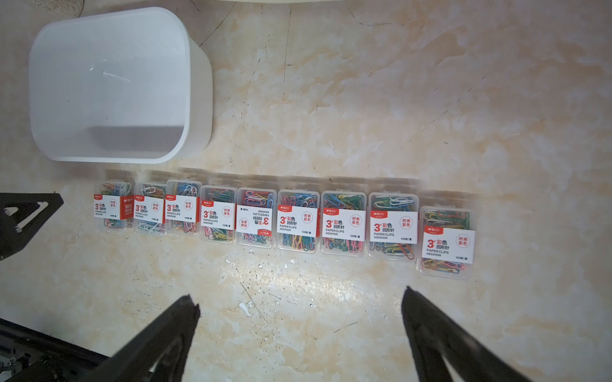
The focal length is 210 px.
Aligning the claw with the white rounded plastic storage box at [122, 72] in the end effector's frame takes 27.4 centimetres to the left and 8.6 centimetres up.
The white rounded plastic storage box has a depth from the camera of 32.7 centimetres.
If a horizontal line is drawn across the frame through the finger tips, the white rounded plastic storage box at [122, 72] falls above it.
